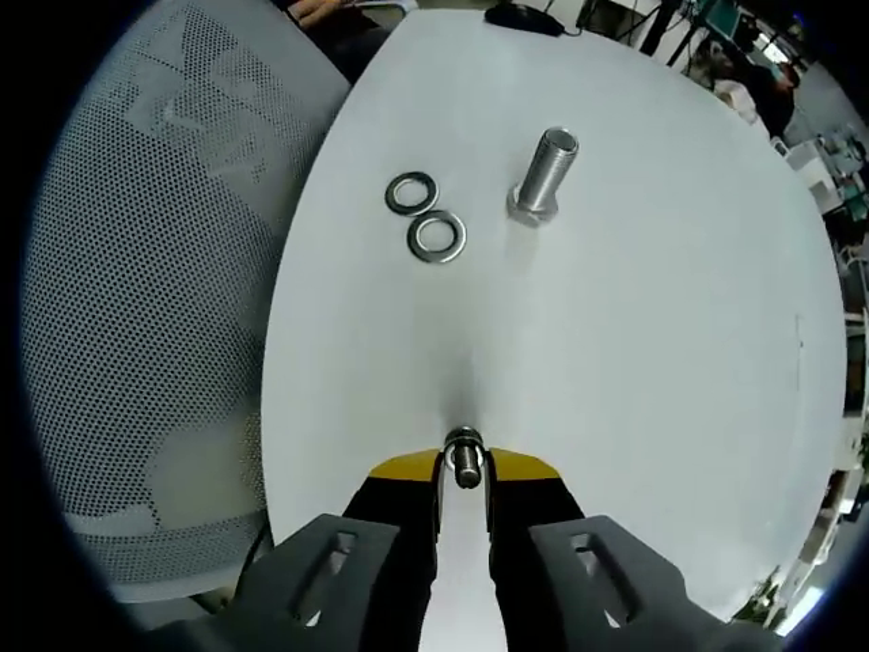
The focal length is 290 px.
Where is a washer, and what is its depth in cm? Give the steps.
Position in the image: (439, 216)
Endpoints: (408, 236), (466, 236)
Apparent span = 466 - 408 = 58 px
Physical span ≈ 3.6 cm
Distance from the camera = focal length × physical span / apparent span = 290 × 3.6 / 58 = 18.0 cm
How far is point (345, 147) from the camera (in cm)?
18.6
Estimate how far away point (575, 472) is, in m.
0.150
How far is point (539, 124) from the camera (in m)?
0.190
